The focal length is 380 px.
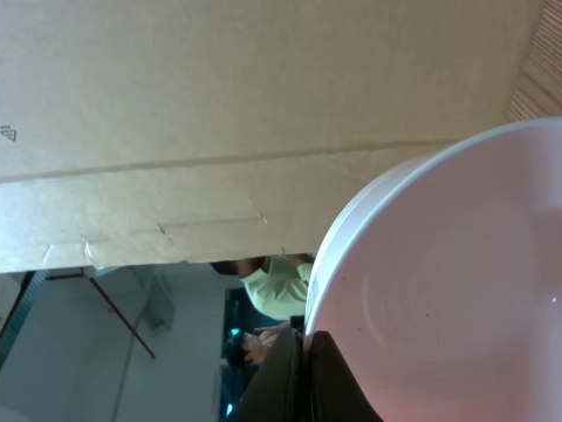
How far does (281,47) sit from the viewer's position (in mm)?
309

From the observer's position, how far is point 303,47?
308 mm

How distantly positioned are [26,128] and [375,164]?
0.329 metres

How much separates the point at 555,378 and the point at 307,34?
10.89 inches

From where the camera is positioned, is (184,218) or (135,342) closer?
(184,218)

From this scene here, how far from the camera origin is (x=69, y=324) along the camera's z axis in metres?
2.951

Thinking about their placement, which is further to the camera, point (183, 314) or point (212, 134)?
point (183, 314)

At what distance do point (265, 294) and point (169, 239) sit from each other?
111.8 centimetres

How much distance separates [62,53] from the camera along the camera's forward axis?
1.030ft

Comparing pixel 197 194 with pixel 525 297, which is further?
pixel 197 194

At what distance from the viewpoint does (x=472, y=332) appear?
0.121 m

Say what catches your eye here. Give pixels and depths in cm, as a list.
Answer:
- held bowl [492,258]: 11.4 cm

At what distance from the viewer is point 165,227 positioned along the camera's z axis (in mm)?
436

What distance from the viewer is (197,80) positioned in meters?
0.327

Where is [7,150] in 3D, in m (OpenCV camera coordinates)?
(-0.257, -0.057, 0.373)

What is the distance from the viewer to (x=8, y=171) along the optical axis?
0.388m

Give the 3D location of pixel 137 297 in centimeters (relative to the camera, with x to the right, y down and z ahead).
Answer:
(-128.0, 77.3, 349.1)

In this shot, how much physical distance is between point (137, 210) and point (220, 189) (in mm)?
95
